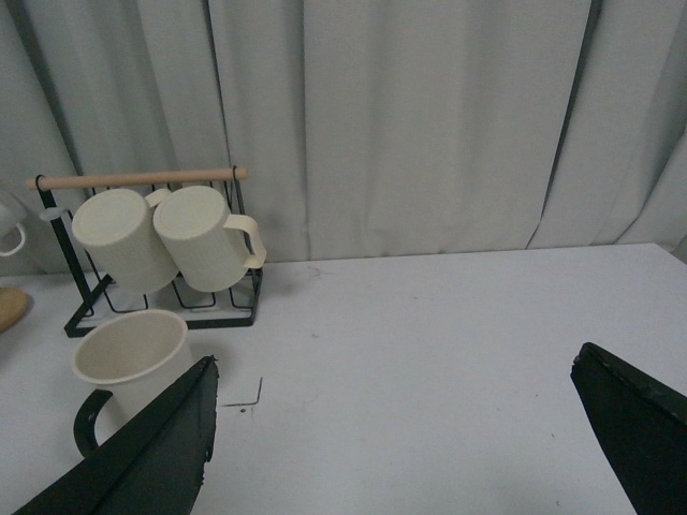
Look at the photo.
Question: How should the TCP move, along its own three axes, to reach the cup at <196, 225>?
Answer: 15.5 centimetres left; 11.0 centimetres down; 30.7 centimetres forward

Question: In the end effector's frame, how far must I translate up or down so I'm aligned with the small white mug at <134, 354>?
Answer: 21.7 centimetres down

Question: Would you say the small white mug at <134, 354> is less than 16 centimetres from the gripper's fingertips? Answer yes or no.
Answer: No

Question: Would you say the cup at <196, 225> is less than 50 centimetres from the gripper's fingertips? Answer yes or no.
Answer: Yes

